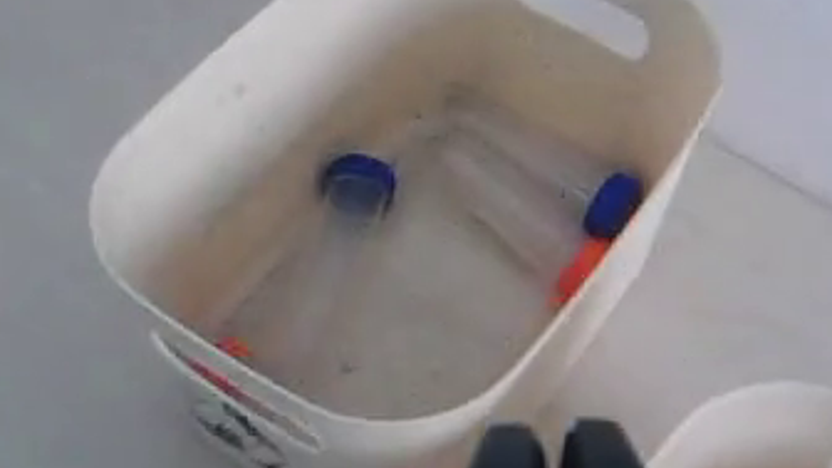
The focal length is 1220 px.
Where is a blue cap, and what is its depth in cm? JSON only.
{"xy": [622, 189], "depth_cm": 62.5}
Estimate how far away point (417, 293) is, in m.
0.59
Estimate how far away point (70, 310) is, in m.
0.57
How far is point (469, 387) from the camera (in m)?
0.57
